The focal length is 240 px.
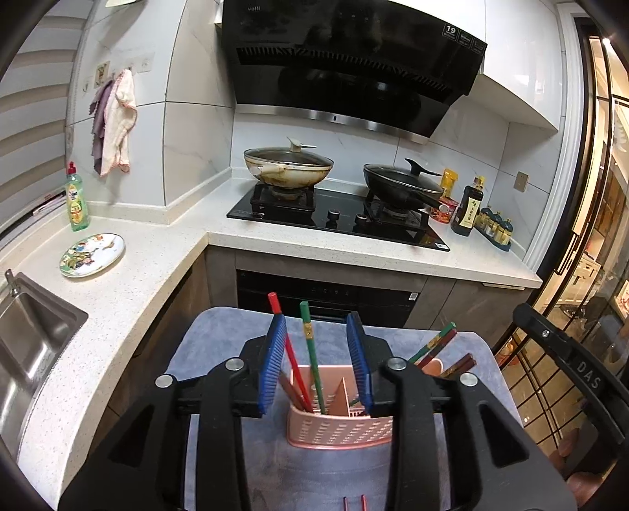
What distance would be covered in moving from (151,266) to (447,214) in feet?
3.785

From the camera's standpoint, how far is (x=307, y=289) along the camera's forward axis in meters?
0.731

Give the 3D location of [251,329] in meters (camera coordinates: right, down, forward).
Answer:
(-0.125, 0.148, 0.450)

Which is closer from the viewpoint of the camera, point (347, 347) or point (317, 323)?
point (347, 347)

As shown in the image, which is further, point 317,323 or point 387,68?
point 387,68

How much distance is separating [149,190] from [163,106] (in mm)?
247

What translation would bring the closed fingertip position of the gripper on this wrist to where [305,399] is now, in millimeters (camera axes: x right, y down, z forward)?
(-11, 120, 95)

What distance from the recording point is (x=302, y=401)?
0.212 metres

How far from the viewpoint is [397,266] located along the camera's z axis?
26.35 inches

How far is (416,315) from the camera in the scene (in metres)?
0.793

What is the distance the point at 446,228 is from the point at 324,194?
0.578 m

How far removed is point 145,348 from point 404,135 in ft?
3.907

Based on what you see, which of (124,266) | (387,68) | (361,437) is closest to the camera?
(361,437)

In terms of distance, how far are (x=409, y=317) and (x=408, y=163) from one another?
2.433 feet

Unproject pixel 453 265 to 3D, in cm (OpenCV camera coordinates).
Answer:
(43.4, 3.5, 67.5)

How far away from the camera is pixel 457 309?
0.780 m

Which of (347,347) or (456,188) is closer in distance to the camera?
(347,347)

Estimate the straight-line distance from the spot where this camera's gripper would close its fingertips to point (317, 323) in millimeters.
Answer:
373

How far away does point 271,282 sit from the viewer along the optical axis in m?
0.722

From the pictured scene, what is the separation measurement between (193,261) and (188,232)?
104mm

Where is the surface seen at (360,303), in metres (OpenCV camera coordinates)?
(0.145, 0.157, 0.760)

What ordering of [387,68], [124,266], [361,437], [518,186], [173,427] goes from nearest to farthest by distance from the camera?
[173,427]
[361,437]
[124,266]
[387,68]
[518,186]

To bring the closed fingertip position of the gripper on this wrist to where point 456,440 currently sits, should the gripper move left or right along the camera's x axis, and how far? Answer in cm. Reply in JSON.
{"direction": "right", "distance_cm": 4.3}

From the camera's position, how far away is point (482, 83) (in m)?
0.585

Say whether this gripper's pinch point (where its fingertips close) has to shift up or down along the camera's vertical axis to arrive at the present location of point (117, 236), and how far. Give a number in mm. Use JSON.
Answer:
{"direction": "up", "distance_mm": 85}

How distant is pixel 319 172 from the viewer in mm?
756

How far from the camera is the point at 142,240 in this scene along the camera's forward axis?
525 millimetres
